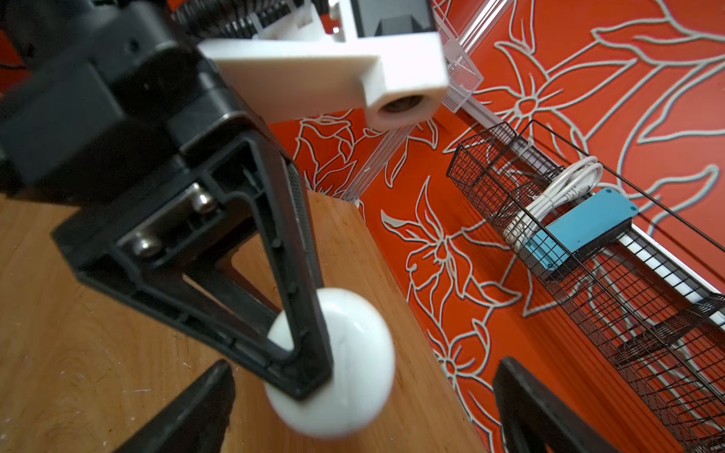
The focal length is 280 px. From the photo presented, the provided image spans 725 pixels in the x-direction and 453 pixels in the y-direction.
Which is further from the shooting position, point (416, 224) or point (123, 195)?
point (416, 224)

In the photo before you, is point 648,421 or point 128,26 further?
point 648,421

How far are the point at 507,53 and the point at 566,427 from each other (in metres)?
0.729

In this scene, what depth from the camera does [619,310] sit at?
42.0cm

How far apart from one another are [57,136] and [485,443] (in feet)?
2.240

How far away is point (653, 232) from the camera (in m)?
0.409

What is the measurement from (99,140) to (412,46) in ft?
0.319

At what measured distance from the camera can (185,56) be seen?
7.0 cm

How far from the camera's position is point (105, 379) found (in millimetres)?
256

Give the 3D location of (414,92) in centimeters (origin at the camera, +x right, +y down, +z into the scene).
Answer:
(1.9, -4.6, 10.0)

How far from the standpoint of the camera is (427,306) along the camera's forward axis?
653 millimetres

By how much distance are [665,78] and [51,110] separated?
677 mm

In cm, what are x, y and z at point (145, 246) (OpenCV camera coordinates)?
(-6.5, 0.5, 8.4)

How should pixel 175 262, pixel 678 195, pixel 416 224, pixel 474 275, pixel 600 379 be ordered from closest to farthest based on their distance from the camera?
pixel 175 262, pixel 678 195, pixel 600 379, pixel 474 275, pixel 416 224

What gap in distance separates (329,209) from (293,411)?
24.90 inches

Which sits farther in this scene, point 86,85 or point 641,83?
point 641,83

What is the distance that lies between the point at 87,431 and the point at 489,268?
596mm

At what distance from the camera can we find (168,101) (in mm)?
75

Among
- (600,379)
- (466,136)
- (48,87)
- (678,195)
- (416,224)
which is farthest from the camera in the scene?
(416,224)

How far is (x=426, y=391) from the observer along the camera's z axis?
50.0 centimetres

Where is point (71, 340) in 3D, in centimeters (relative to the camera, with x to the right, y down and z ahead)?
(-26.5, 9.7, 25.8)

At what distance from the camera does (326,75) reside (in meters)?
0.101

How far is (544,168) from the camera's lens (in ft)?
1.628
